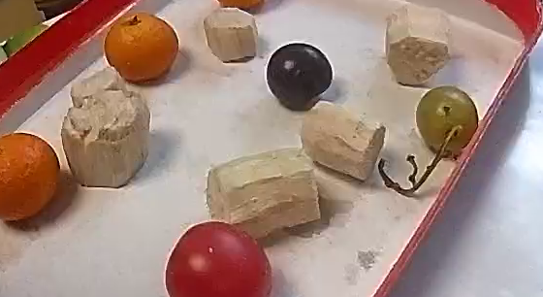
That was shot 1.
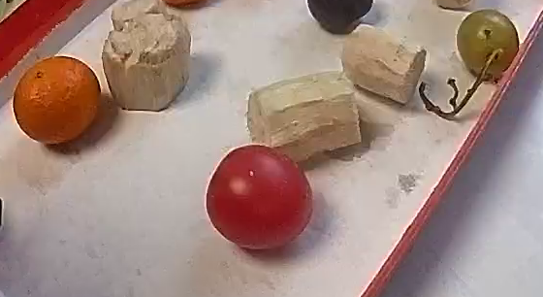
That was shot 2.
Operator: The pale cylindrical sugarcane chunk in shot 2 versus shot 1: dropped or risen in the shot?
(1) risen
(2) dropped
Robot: (1)
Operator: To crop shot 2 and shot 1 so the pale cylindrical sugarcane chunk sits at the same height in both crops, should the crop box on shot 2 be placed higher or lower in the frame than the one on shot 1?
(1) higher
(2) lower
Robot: (1)
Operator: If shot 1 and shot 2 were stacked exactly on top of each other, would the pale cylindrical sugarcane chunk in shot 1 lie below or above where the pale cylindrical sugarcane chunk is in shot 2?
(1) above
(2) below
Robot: (2)
